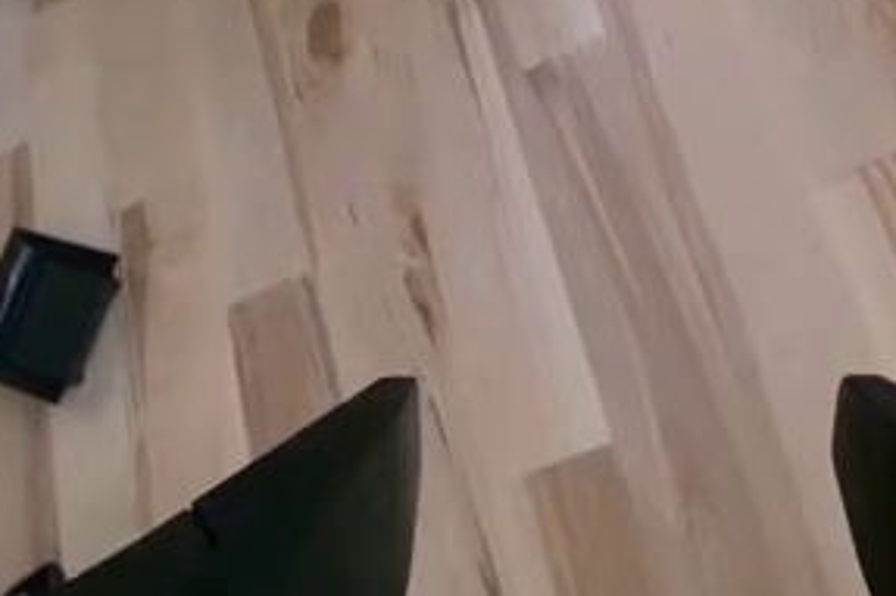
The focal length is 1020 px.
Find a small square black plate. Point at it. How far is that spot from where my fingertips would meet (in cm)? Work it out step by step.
Where the fingertips would meet: pixel (646, 412), depth ~ 10.9 cm
Small square black plate: pixel (51, 288), depth ~ 41.0 cm
Ahead = object depth - fingertip depth = 41.0 - 10.9 = 30.1 cm
Right of the fingertips ~ -21.2 cm
Down from the fingertips ~ 0.1 cm
Total distance = sqrt(ahead**2 + right**2 + down**2) = sqrt(30.1**2 + (-21.2)**2 + 0.1**2) = 36.8 cm
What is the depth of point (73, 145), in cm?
45.2
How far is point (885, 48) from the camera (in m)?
0.340
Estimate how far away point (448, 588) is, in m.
0.330
